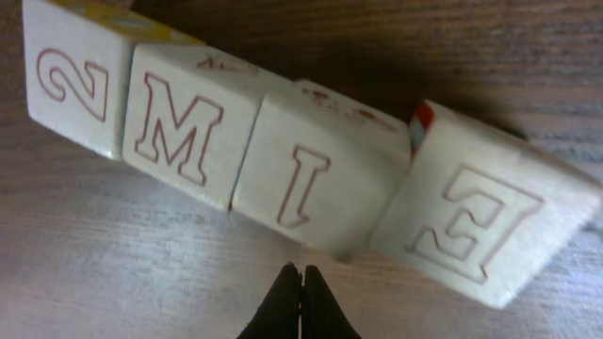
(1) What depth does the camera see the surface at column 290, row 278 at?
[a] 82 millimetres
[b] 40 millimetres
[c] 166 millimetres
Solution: a
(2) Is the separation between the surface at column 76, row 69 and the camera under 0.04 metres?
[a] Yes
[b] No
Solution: b
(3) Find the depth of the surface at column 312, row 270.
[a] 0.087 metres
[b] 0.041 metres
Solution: a
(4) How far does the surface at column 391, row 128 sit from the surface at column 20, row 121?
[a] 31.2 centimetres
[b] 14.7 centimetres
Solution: b
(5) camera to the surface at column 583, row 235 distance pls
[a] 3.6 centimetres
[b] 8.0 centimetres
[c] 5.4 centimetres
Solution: b
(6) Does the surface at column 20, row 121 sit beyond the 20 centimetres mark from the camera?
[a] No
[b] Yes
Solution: a
